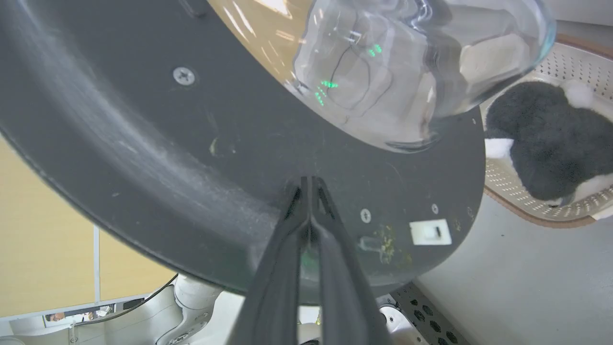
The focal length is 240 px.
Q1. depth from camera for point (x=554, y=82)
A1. 35.5 centimetres

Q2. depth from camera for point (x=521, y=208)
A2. 33.4 centimetres

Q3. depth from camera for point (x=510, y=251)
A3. 45.1 centimetres

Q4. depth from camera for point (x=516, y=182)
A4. 38.6 centimetres

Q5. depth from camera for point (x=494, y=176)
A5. 39.3 centimetres

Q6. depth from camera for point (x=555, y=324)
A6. 37.9 centimetres

